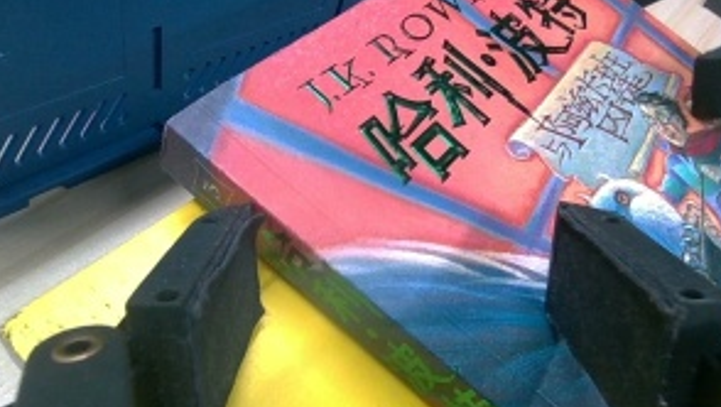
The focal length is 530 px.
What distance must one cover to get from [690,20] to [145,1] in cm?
40.4

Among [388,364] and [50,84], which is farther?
[50,84]

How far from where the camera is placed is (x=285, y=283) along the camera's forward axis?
10.6cm

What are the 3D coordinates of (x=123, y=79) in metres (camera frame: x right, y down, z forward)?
(-0.070, -0.037, 0.157)

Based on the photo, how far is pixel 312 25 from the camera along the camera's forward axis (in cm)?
20.8

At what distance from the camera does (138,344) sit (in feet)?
0.221

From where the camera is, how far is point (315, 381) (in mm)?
96

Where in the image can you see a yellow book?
(324, 405)

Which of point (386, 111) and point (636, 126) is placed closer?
point (386, 111)

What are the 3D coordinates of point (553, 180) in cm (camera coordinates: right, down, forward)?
(4.7, -0.6, 13.1)

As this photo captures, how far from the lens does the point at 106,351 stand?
0.206 feet

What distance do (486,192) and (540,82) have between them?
0.056m

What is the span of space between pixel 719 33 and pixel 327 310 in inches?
17.17

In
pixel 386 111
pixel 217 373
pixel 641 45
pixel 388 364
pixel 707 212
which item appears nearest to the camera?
pixel 217 373

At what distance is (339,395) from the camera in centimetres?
10.7

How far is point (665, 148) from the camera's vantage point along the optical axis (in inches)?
6.27

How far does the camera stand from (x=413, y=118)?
0.416 feet

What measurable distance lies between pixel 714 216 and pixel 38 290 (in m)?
0.187
